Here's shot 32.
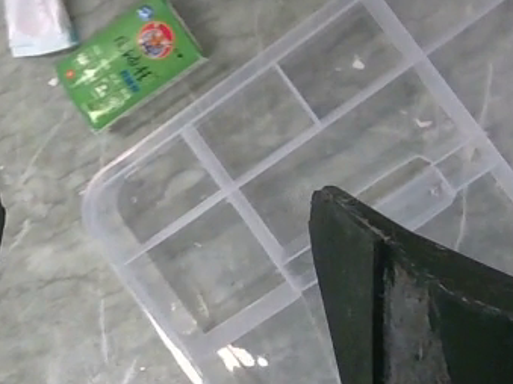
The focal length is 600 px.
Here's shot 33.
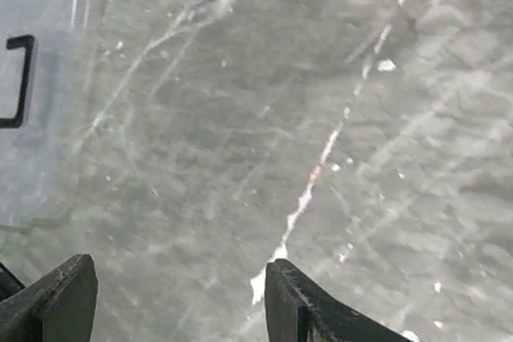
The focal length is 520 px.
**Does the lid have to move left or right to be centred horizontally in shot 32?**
left

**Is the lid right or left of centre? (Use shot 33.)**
left

